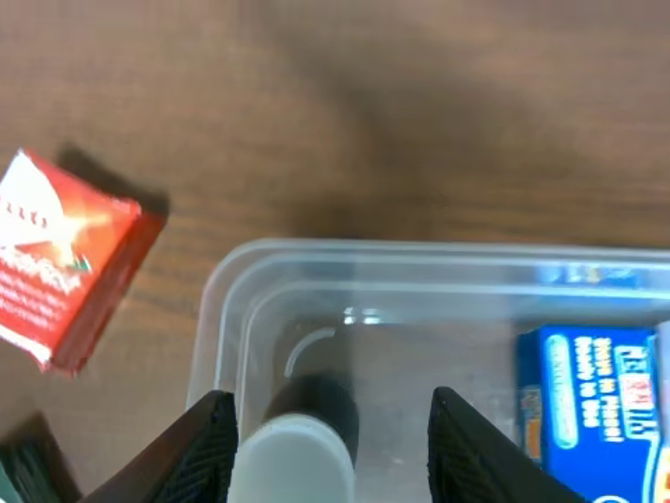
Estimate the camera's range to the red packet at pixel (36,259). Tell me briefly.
7.7 inches from the camera.
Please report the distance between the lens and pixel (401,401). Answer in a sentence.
The depth is 8.6 inches.
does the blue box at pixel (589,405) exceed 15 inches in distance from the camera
no
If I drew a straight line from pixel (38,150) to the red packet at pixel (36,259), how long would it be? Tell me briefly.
About 3.5 inches.
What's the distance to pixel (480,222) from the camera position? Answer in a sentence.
I'd say 9.7 inches.
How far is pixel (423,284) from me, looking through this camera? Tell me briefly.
Close to 6.5 inches.
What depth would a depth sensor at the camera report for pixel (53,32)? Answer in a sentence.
The camera is 10.6 inches from pixel (53,32).
